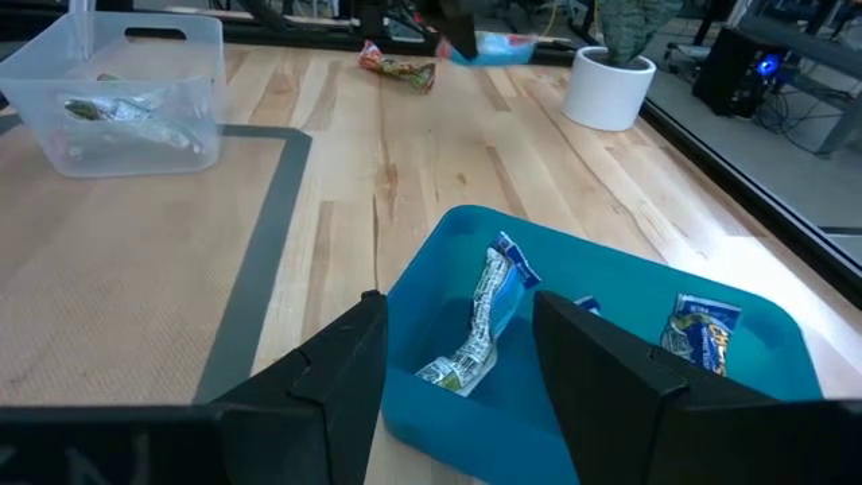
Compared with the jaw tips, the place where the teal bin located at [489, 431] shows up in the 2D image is lower.
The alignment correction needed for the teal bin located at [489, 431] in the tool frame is 1.4cm to the right and 7.7cm down.
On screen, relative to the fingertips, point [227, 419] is lower.
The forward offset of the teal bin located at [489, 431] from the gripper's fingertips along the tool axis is 4.1cm.
